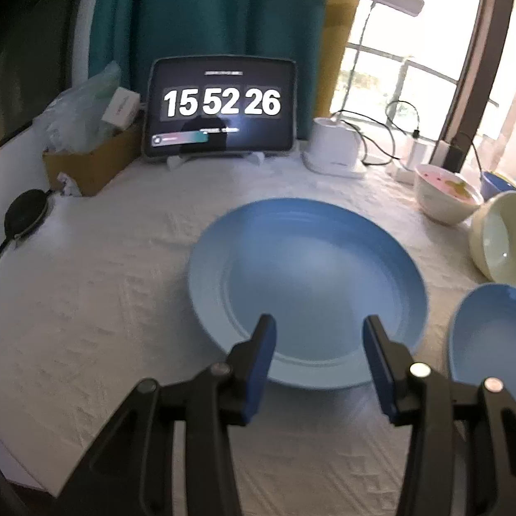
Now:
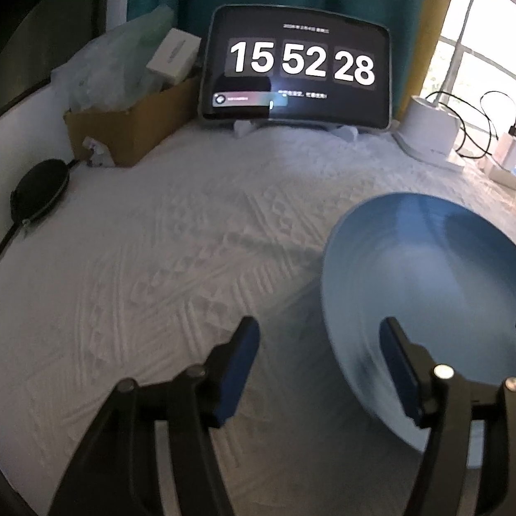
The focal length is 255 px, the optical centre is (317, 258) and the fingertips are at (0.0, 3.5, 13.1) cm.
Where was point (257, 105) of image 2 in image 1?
[185, 142]
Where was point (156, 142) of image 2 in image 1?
[112, 176]
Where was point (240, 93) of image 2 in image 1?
[172, 134]
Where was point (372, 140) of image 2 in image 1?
[276, 161]
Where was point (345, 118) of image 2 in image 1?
[255, 145]
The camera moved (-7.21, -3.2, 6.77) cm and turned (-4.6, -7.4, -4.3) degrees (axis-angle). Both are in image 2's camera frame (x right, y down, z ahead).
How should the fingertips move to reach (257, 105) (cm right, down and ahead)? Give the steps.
Match in image 1: (185, 142)
Lens distortion: too large to triangulate
Estimated depth ≈ 25.1 cm
Right of the camera ≈ -6.9 cm
Down from the camera ≈ -17.9 cm
Offset = (right, down, depth) − fingertips = (-6.9, -17.9, 25.1) − (0.0, 3.5, 13.1) = (-6.9, -21.4, 12.0) cm
Between the fingers? no
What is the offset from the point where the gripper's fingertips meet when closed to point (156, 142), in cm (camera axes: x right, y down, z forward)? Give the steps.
Match in image 1: (112, 176)
Lens distortion: too large to triangulate
Estimated depth ≈ 22.1 cm
Right of the camera ≈ -18.0 cm
Down from the camera ≈ -13.1 cm
Offset = (right, down, depth) − fingertips = (-18.0, -13.1, 22.1) − (0.0, 3.5, 13.1) = (-18.0, -16.6, 9.0) cm
Between the fingers? no
